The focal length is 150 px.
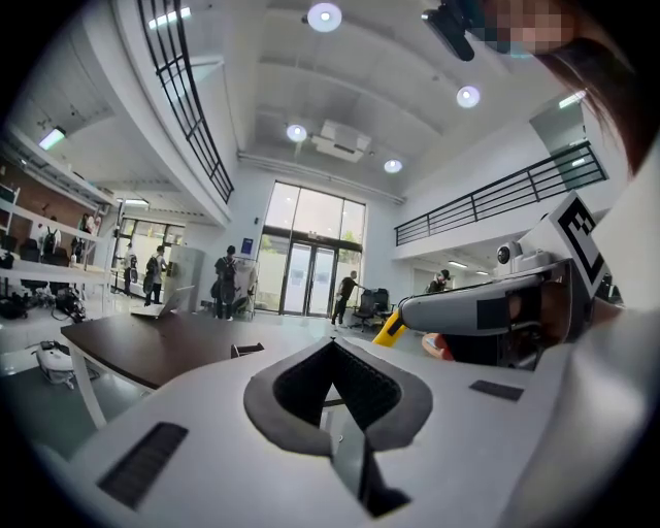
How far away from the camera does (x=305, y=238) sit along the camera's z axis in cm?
480.4

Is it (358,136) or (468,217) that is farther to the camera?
(358,136)

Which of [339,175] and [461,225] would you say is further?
[339,175]

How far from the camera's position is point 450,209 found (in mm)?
3514

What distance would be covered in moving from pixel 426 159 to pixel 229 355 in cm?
638.6

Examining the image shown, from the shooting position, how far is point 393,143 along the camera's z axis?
13.181ft

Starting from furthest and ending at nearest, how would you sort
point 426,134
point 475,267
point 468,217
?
1. point 475,267
2. point 426,134
3. point 468,217

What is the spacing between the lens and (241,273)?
366.7 cm

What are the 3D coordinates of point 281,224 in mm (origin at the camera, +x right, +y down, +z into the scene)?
(-1561, -1191, 4611)

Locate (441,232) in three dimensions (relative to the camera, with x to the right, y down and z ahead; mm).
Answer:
(2963, -815, 3649)

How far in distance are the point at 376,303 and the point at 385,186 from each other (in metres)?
4.279

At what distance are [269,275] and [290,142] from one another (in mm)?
4359

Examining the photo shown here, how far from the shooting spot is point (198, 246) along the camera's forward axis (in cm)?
351.4

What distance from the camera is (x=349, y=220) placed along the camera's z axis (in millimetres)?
5315

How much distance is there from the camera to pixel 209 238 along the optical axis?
3.644m

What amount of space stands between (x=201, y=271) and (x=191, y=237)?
1.022 meters

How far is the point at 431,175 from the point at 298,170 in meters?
4.259

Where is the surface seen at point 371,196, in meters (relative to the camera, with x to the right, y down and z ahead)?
(1.493, -2.474, 5.448)

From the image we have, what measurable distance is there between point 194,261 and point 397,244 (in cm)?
627.0

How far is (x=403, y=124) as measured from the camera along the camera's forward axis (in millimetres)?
3304

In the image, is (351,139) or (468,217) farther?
(351,139)

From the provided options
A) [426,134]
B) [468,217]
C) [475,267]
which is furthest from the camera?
[475,267]

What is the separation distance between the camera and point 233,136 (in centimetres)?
307.4
